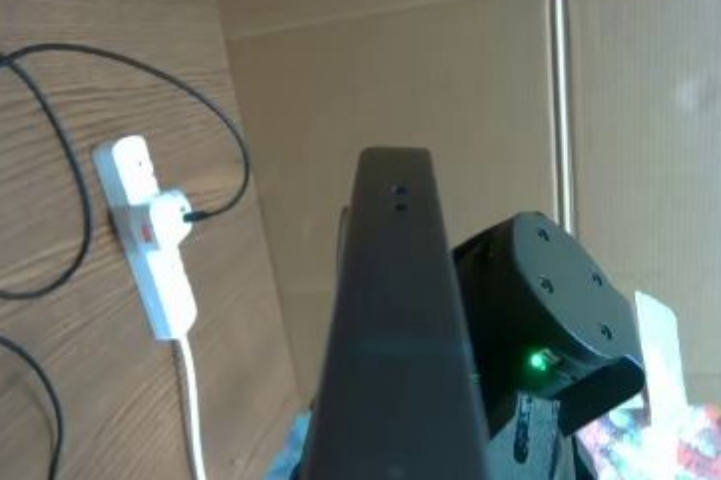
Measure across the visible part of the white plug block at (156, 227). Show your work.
Physical span ≈ 20.3 cm
Edges: (127, 138), (190, 327)
Span in pixels = sqrt((190 - 127)^2 + (327 - 138)^2) = 199 px
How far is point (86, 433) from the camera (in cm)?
55.7
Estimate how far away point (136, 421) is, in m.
0.63
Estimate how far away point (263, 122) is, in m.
0.93
